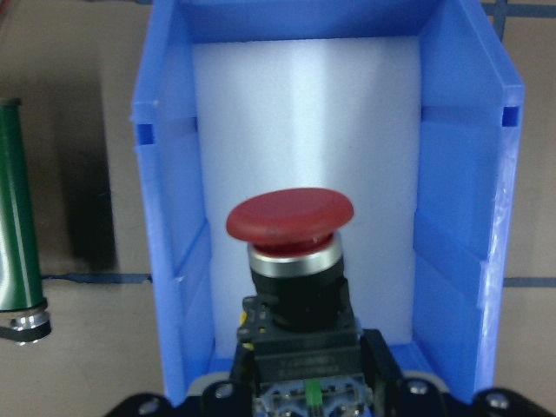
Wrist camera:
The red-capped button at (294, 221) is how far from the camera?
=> 5.0 in
